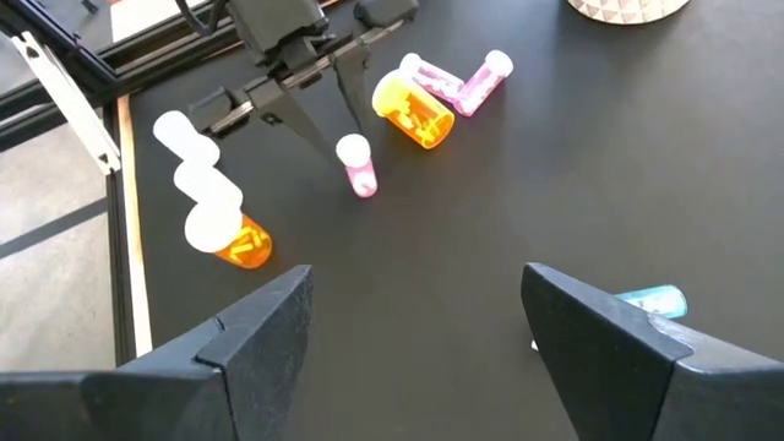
Q1. Please report the left/right offset of the white cap located at 213,222 from the gripper. Use a full sentence.
A1. The lateral shift required before the jaws line up with the white cap located at 213,222 is 0.147 m to the left.

Q2. Verify: TCP axis passes within 0.051 m of the pink bottle located at 352,148.
A2. Yes

Q3. How far forward must the end effector still travel before its fingertips draw even with the white cap located at 213,222? Use a full sentence.
A3. The approach-axis offset between the TCP and the white cap located at 213,222 is 0.193 m.

Q4. How far in front of the end effector tip, along its axis, is the pink bottle located at 352,148? Use a full sentence.
A4. Depth-wise, along the approach, the pink bottle located at 352,148 lies in front of the fingers by 0.209 m.

